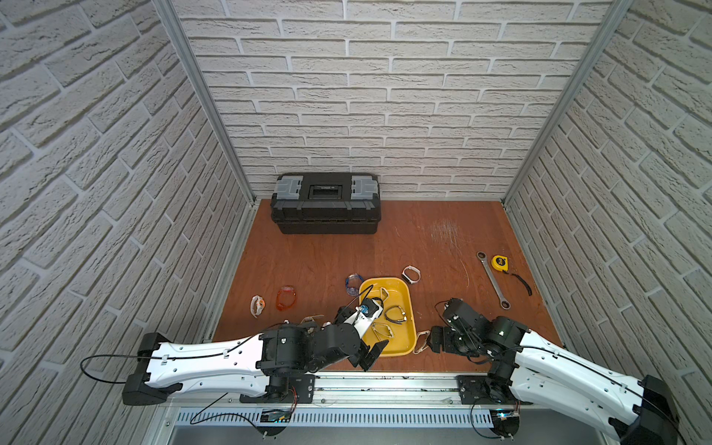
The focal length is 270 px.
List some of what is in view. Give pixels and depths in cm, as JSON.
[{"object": "black plastic toolbox", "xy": [303, 203], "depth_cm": 97.8}, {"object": "silver ratchet wrench", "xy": [481, 255], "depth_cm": 104.0}, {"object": "yellow tape measure", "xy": [500, 263], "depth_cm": 99.5}]
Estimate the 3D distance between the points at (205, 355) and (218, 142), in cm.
81.1
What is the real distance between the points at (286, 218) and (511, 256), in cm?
87.9
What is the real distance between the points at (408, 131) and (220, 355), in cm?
90.0
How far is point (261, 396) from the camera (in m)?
0.634
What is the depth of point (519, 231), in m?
1.185
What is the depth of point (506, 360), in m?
0.568
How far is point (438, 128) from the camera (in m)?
1.008
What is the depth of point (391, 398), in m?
0.746
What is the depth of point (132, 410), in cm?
64.4
